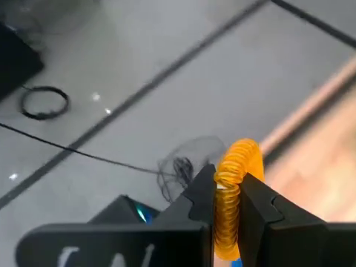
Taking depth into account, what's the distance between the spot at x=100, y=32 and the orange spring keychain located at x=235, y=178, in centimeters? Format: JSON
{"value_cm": 225.9}
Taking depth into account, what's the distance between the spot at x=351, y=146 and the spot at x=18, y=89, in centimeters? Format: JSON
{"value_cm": 225.2}
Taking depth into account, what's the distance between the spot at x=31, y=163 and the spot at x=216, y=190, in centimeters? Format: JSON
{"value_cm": 184.8}
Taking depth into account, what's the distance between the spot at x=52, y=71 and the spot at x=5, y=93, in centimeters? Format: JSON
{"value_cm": 37.0}
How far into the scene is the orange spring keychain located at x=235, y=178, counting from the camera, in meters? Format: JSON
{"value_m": 0.086}
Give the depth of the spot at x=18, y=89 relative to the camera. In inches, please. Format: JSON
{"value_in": 78.5}
